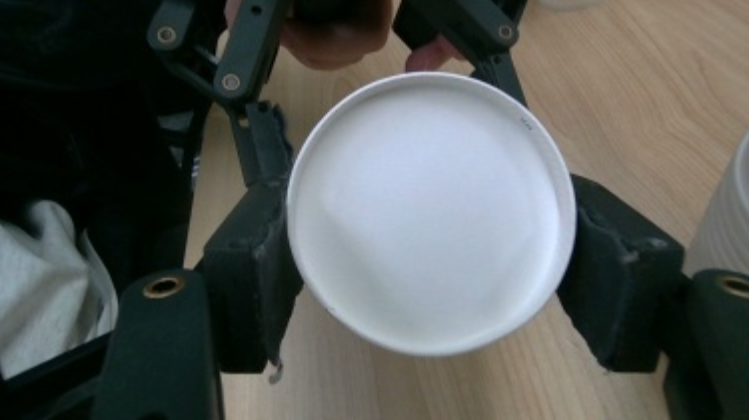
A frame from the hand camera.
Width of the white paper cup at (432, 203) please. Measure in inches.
Approximately 2.0in.

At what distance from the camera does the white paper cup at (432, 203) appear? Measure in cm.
Around 7.9cm.

